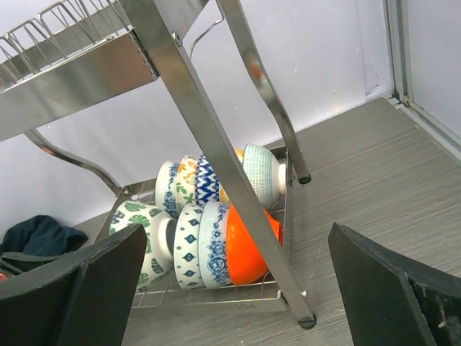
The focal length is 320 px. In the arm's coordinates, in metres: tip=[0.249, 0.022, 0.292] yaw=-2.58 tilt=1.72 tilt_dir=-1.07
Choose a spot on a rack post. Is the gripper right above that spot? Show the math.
Rack post: pixel (160, 40)
Going straight down, the gripper lands: below the image
Gap right in the image ≈ -0.016 m
Gap up in the image ≈ 0.089 m
Image right, in the arm's axes = (cos(yaw), sin(yaw)) = (cos(-2.58), sin(-2.58)) = (-0.846, -0.533)
Image up, in the arm's axes = (-sin(yaw), cos(yaw)) = (0.533, -0.846)
Move = gap right * image right + gap up * image up = -0.016 * (-0.846, -0.533) + 0.089 * (0.533, -0.846) = (0.061, -0.067) m
Target = tip + move = (0.249, 0.022) + (0.061, -0.067) = (0.310, -0.045) m
Distance to move = sqrt(0.061^2 + (-0.067)^2) = 0.091 m
Lined up (within 0.02 m)? 0.091 >= 0.02, so no
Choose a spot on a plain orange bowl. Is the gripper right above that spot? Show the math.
Plain orange bowl: pixel (246, 263)
Going straight down, the gripper lands: below the image
Gap right in the image ≈ -0.070 m
Gap up in the image ≈ 0.126 m
Image right, in the arm's axes = (cos(yaw), sin(yaw)) = (cos(-2.58), sin(-2.58)) = (-0.846, -0.533)
Image up, in the arm's axes = (-sin(yaw), cos(yaw)) = (0.533, -0.846)
Move = gap right * image right + gap up * image up = -0.070 * (-0.846, -0.533) + 0.126 * (0.533, -0.846) = (0.126, -0.069) m
Target = tip + move = (0.249, 0.022) + (0.126, -0.069) = (0.375, -0.047) m
Distance to move = sqrt(0.126^2 + (-0.069)^2) = 0.144 m
Lined up (within 0.02 m)? 0.144 >= 0.02, so no
